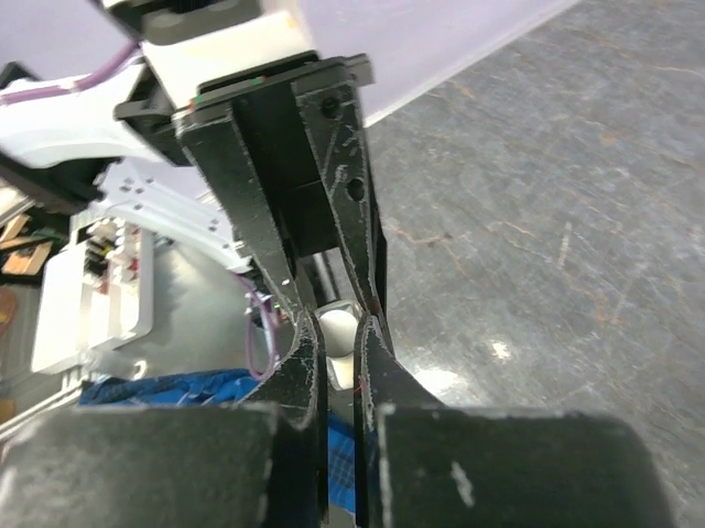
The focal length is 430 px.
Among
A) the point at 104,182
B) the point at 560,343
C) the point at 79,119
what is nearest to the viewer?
the point at 79,119

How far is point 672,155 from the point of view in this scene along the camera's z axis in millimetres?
547

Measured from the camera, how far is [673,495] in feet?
1.375

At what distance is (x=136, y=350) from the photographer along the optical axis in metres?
0.802

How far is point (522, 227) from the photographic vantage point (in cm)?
59.1

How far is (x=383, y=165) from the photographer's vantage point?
0.736 metres

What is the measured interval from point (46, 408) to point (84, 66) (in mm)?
637

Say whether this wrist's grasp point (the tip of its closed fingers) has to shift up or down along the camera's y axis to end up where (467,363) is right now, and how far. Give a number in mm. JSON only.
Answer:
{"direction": "down", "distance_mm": 106}

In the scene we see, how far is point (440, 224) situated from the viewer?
0.647 metres

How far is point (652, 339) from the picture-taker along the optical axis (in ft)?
1.563

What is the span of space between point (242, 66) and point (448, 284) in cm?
48.5

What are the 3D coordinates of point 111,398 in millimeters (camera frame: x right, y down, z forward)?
(-383, 216, 687)

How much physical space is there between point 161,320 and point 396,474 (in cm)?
85.1

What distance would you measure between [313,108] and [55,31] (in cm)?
63.8

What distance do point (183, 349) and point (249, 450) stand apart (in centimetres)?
78.7

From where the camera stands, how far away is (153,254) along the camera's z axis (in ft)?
2.900

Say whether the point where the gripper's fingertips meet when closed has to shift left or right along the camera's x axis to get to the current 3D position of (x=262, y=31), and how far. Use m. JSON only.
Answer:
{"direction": "left", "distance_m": 0.030}

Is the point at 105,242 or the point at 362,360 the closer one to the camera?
the point at 362,360

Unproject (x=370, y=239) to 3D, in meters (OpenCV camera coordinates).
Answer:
(0.008, -0.011, 0.178)

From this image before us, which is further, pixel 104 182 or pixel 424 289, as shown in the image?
pixel 424 289

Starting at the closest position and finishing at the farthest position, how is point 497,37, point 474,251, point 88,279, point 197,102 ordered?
point 197,102 < point 474,251 < point 497,37 < point 88,279

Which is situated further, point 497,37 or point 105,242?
point 105,242

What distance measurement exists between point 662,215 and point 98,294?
37.91 inches

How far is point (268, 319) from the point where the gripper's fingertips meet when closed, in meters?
0.574

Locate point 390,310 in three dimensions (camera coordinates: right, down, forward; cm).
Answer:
(5.8, 6.6, 62.4)

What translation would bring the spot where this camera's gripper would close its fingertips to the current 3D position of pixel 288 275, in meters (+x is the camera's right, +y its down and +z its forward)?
(-0.024, -0.016, 0.029)

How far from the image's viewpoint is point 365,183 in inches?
6.80
